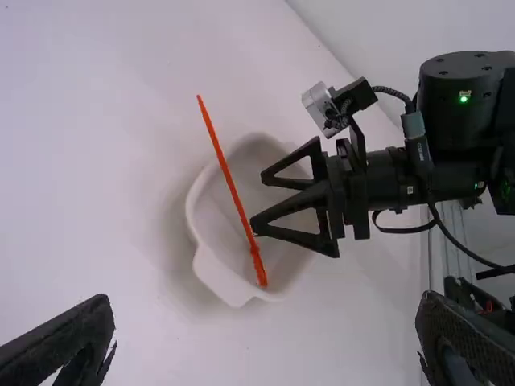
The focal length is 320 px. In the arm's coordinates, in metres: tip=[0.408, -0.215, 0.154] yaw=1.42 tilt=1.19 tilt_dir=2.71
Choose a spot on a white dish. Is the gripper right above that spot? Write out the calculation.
White dish: pixel (205, 248)
Where the gripper would land: (116, 377)
Error right in the picture ≈ 0.037 m
Error up in the picture ≈ 0.093 m
Picture right, in the arm's axes = (cos(yaw), sin(yaw)) = (cos(1.42), sin(1.42)) = (0.150, 0.989)
Picture up, in the arm's axes = (-sin(yaw), cos(yaw)) = (-0.989, 0.150)
Move = error right × picture right + error up × picture up = 0.037 × (0.150, 0.989) + 0.093 × (-0.989, 0.150) = (-0.086, 0.051) m
Target = tip + move = (0.408, -0.215) + (-0.086, 0.051) = (0.322, -0.164) m
Length of the move = √((-0.086)² + 0.051²) = 0.100 m
Lined up (within 0.02 m)? 0.100 ≥ 0.02, so no
